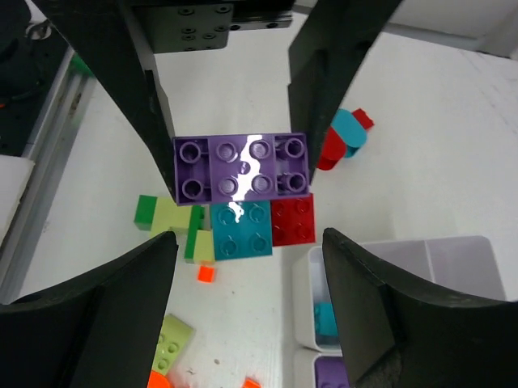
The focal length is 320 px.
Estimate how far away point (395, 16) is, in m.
0.638
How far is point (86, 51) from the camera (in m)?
0.101
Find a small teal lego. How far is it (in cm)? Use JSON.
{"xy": [241, 224], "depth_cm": 16.9}
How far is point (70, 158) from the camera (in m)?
0.381
